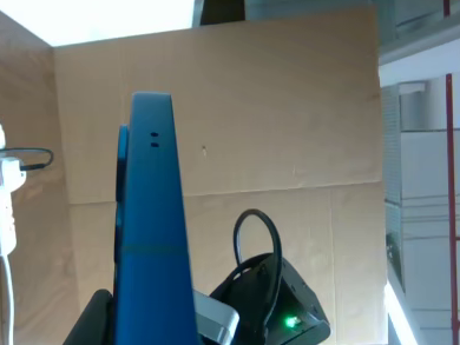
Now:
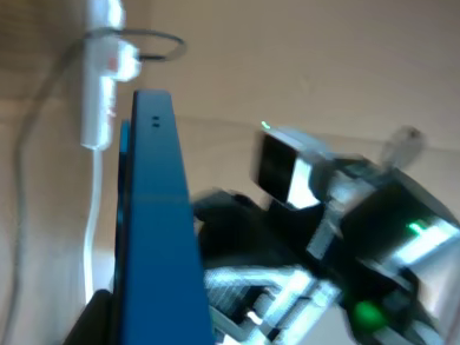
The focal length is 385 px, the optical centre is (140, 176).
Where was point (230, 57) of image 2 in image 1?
hidden
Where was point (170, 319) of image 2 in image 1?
on the gripper
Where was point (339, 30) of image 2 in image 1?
[219, 104]
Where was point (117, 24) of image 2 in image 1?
[0, 145]
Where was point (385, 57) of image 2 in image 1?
[263, 119]
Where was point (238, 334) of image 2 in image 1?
out of view
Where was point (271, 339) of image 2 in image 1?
out of view
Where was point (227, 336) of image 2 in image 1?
out of view
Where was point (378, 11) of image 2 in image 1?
[246, 84]
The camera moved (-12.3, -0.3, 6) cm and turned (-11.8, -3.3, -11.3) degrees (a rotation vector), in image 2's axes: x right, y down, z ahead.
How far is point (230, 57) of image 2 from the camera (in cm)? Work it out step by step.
In image 1: hidden, so can't triangulate
Depth by eye ~ 84.8 cm
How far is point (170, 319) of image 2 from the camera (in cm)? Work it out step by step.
In image 1: it moves with the camera, so can't triangulate
Depth by eye ~ 6.3 cm
